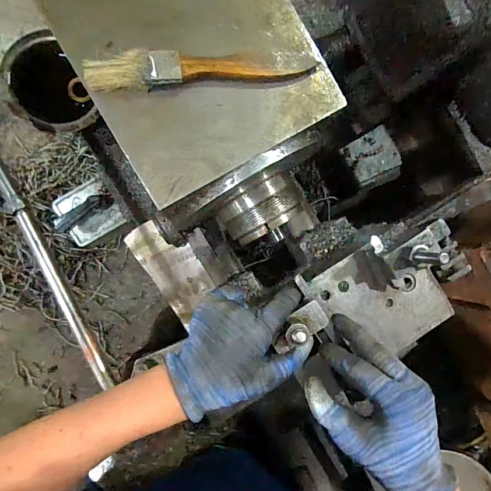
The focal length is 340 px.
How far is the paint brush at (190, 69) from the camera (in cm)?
22.1
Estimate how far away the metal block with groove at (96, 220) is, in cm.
55.0
